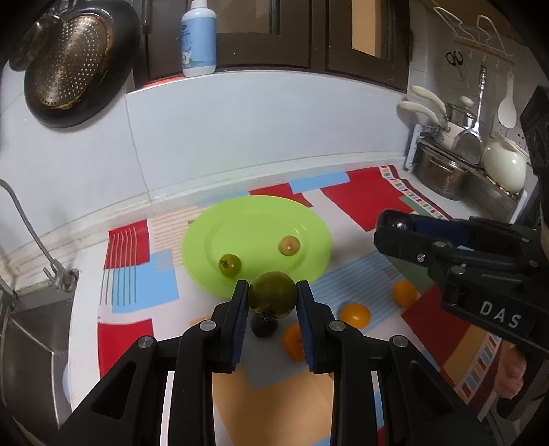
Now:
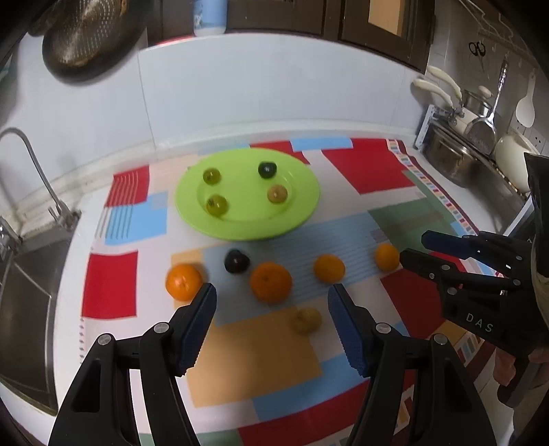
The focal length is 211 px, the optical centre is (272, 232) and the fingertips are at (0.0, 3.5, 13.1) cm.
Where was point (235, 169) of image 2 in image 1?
[241, 222]
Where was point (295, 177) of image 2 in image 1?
[303, 225]
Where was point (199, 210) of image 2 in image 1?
[211, 271]
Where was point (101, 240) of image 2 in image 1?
[108, 308]
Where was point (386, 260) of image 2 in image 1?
[404, 296]
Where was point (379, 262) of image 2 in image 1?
[397, 299]
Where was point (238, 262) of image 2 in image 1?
[265, 324]
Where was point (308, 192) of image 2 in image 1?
[319, 239]
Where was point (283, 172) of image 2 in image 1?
[291, 221]
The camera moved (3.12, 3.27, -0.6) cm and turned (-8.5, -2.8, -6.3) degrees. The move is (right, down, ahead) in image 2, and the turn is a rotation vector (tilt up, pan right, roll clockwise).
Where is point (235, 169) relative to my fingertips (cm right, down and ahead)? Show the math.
Match in image 1: (241, 222)
Lens distortion: too large to triangulate
Depth ≈ 34.7 cm
Right of the camera ≈ -6.3 cm
Down from the camera ≈ -10.9 cm
Offset = (right, down, depth) - fingertips = (-6.3, -10.9, 34.7) - (0.0, 3.5, 13.1) = (-6.3, -14.4, 21.6) cm
Is that point where the fingertips would close? no
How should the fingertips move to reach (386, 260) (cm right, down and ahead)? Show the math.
Match in image 1: (404, 296)
Lens distortion: too large to triangulate
Depth ≈ 22.4 cm
Right of the camera ≈ 13.6 cm
Down from the camera ≈ 3.3 cm
Offset = (right, down, depth) - fingertips = (13.6, 3.3, 22.4) - (0.0, 3.5, 13.1) = (13.6, -0.2, 9.3) cm
Is that point where the fingertips would close? no
